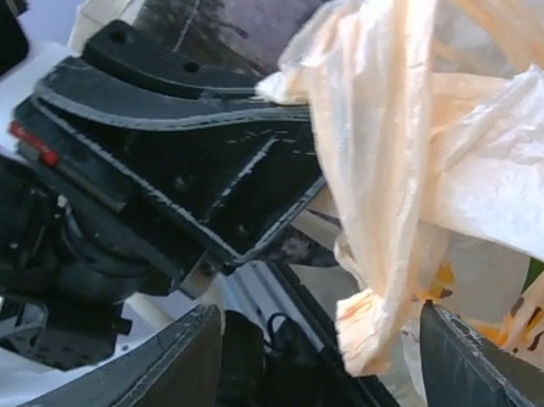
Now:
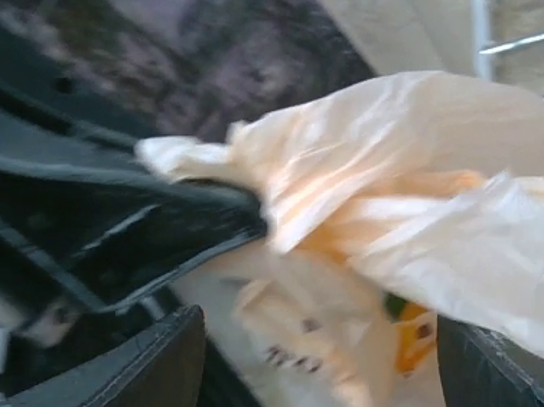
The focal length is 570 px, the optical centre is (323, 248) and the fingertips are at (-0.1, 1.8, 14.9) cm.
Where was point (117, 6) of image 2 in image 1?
[232, 46]
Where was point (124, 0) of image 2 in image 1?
[237, 40]
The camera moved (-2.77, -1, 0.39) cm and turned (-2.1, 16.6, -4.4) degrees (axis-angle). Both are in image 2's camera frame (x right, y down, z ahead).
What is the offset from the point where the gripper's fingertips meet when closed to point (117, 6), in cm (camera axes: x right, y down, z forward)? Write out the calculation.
Same point in image 1: (232, 46)
Lens distortion: small
With the camera's turn undone = (232, 46) rotated by (2.1, -16.6, 4.4) degrees = (66, -12)
Parallax in x = 66 - 117 = -51 px
Pixels from centre = 66 - 323 = -257 px
Depth = (focal length * move right - pixels from centre * move ahead) / parallax = (570 * (-2.77) - (-257) * 0.39) / (-51) = (-1578.9 - (-100.23)) / (-51) = -1478.67 / (-51) = 29.0 cm
Right of the camera ~ -10.6 cm
Down from the camera ~ -12.5 cm
From the fingertips = (right, down, depth) - fingertips = (-10.6, -12.5, 29.0) - (-0.1, 1.8, 14.9) = (-10.5, -14.3, 14.1) cm
Is that point where the fingertips would close? no
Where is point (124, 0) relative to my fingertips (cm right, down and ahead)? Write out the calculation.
Same point in image 1: (237, 40)
Lens distortion: small
With the camera's turn undone = (237, 40) rotated by (2.1, -16.6, 4.4) degrees = (72, -17)
Parallax in x = 72 - 124 = -52 px
Pixels from centre = 72 - 323 = -251 px
Depth = (focal length * move right - pixels from centre * move ahead) / parallax = (570 * (-2.77) - (-251) * 0.39) / (-52) = (-1578.9 - (-97.89)) / (-52) = -1481.01 / (-52) = 28.5 cm
Right of the camera = (x - centre x) * depth / focal length = (124 - 323) * 28.5 / 570 = -9.9 cm
Down from the camera = (y - centre y) * depth / focal length = (0 - 248) * 28.5 / 570 = -12.4 cm
From the fingertips = (right, down, depth) - fingertips = (-9.9, -12.4, 28.5) - (-0.1, 1.8, 14.9) = (-9.8, -14.2, 13.6) cm
Is that point where the fingertips would close? no
